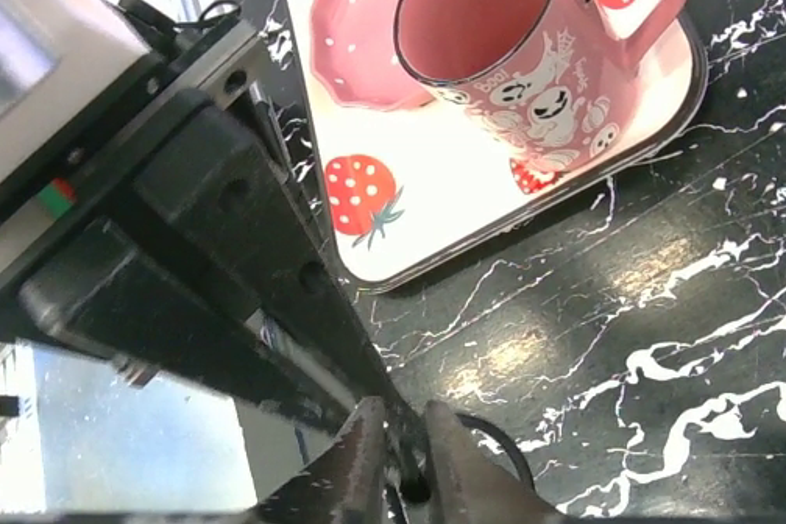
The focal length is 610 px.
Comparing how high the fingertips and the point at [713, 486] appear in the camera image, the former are higher.
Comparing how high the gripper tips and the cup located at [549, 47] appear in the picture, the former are lower.
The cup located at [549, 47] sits 0.195 metres from the gripper's fingertips.
